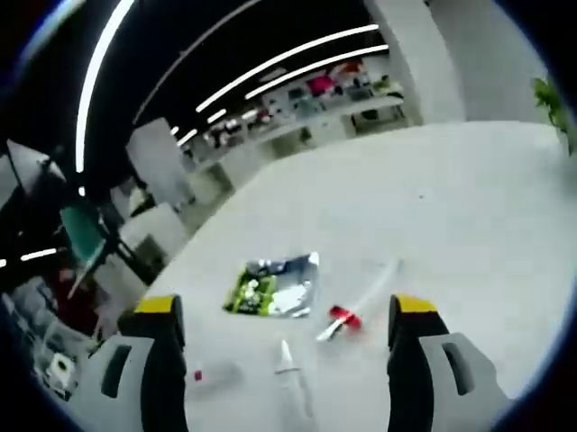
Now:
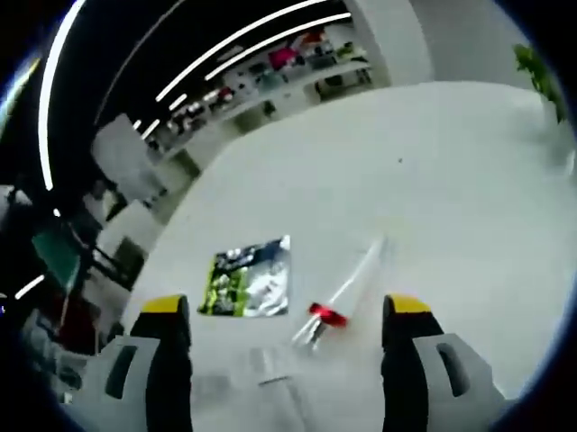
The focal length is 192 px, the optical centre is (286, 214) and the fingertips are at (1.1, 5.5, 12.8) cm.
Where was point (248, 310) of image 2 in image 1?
[273, 311]
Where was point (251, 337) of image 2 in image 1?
[271, 335]
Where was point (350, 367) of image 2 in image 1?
[361, 366]
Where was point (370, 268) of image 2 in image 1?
[388, 283]
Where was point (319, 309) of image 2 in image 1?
[338, 312]
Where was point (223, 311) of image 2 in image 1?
[247, 311]
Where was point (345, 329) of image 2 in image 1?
[361, 333]
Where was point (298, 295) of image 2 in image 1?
[322, 302]
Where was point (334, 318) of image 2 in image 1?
[351, 321]
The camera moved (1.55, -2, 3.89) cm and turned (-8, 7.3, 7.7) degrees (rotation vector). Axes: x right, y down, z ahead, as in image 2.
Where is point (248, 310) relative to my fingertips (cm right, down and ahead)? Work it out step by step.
Match in image 1: (273, 311)
Lens distortion: small
With the camera's turn undone = (273, 311) rotated by (8, -7.3, -7.7) degrees = (260, 283)
Shift in y = 283 - 310 = -27 px
Pixels from centre = 283 - 214 = 69 px
Depth = (focal length * move down - pixels from centre * move ahead) / shift = (192 * (-2) - 69 * 3.89) / (-27) = (-384 - 268.41) / (-27) = -652.41 / (-27) = 24.2 cm
Right of the camera ~ -5.4 cm
Down from the camera ~ 13.5 cm
Offset = (right, down, depth) - fingertips = (-5.4, 13.5, 24.2) - (1.1, 5.5, 12.8) = (-6.5, 8.0, 11.4) cm
Between the fingers? no
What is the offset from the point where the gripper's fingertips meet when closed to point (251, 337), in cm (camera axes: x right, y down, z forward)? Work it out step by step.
Match in image 1: (271, 335)
Lens distortion: too large to triangulate
Depth ~ 20.3 cm
Right of the camera ~ -4.5 cm
Down from the camera ~ 15.6 cm
Offset = (right, down, depth) - fingertips = (-4.5, 15.6, 20.3) - (1.1, 5.5, 12.8) = (-5.6, 10.1, 7.5) cm
Between the fingers? no
